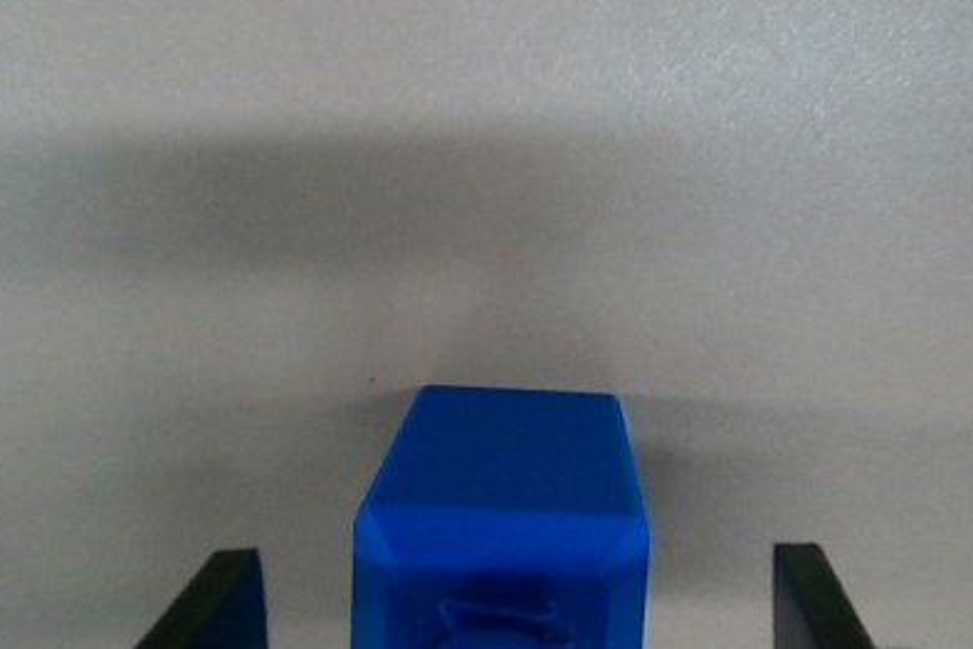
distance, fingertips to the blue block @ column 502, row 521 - 0.011m
